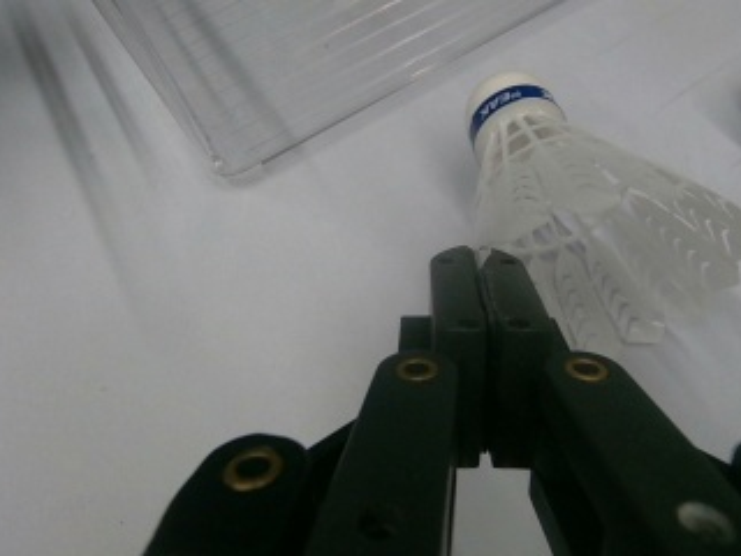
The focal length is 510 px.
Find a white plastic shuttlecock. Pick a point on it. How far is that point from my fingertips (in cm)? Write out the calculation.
Where the fingertips would meet: pixel (472, 307), depth ≈ 11.2 cm
White plastic shuttlecock: pixel (628, 239), depth ≈ 11.5 cm
Forward = object depth - fingertip depth = 11.5 - 11.2 = 0.3 cm
Right of the fingertips ≈ 3.6 cm
Down from the fingertips ≈ -1.5 cm
Distance = sqrt(forward^2 + right^2 + down^2) = sqrt(0.3^2 + 3.6^2 + (-1.5)^2) = 3.9 cm
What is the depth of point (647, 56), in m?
0.174
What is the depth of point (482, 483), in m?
0.117
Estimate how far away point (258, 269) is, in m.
0.148
